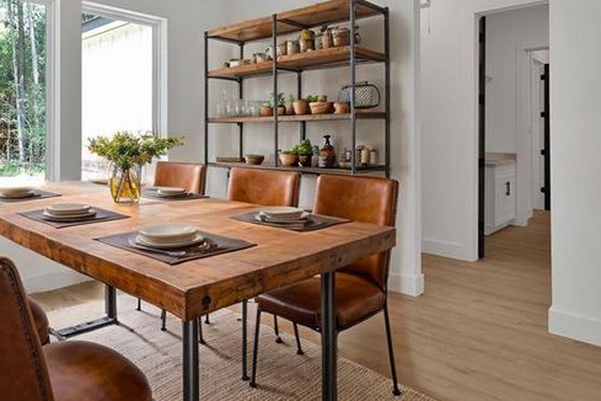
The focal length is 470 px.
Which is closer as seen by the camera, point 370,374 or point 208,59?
point 370,374

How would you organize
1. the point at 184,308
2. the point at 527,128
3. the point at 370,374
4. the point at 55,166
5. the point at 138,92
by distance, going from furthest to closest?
the point at 527,128
the point at 138,92
the point at 55,166
the point at 370,374
the point at 184,308

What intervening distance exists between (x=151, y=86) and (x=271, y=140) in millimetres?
1260

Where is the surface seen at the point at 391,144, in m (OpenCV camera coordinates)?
(0.68, -0.45, 3.72)

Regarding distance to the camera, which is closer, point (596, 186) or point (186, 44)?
point (596, 186)

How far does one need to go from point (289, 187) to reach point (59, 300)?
75.8 inches

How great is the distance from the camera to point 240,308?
3.34 metres

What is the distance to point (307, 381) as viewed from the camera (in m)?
2.38

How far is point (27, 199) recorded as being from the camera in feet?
7.53

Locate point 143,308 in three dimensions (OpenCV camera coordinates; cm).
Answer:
(-106, 70, 315)

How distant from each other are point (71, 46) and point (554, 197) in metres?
3.52

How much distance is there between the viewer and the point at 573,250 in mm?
3054

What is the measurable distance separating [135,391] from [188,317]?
369mm

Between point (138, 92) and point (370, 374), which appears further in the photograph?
point (138, 92)

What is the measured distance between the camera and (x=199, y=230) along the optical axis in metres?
1.68

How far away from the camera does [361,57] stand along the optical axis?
11.6ft

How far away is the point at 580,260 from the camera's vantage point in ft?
9.95

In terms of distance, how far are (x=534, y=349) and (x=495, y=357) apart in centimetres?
27

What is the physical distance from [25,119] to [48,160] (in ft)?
1.18

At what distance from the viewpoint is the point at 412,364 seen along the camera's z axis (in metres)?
2.63

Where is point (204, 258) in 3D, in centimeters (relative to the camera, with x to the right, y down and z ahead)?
(-28, 16, 134)

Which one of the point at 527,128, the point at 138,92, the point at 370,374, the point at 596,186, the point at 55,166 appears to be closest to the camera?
the point at 370,374

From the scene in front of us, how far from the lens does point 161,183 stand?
322 cm
